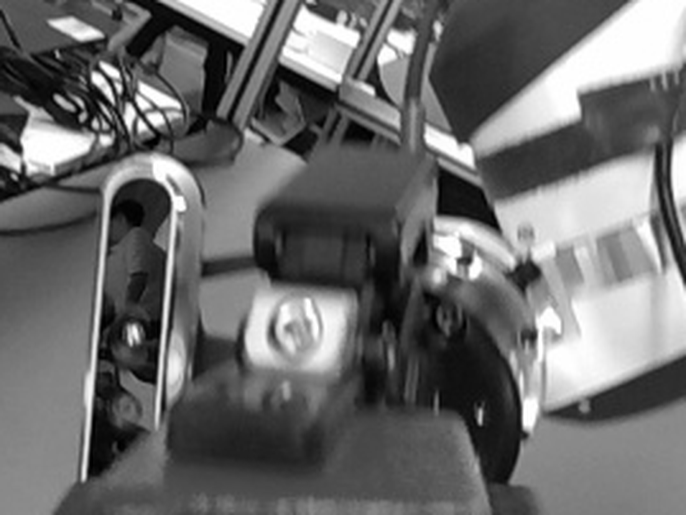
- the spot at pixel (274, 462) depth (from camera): 126 mm.
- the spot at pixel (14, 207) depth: 935 mm.
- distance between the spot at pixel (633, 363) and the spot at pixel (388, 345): 242 mm.
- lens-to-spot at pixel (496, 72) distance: 397 mm.
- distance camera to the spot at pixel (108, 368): 200 mm.
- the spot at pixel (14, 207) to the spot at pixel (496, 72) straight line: 654 mm.
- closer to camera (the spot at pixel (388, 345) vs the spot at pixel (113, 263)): The spot at pixel (388, 345).
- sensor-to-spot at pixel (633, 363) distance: 387 mm.
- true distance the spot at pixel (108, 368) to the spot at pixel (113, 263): 21 mm.
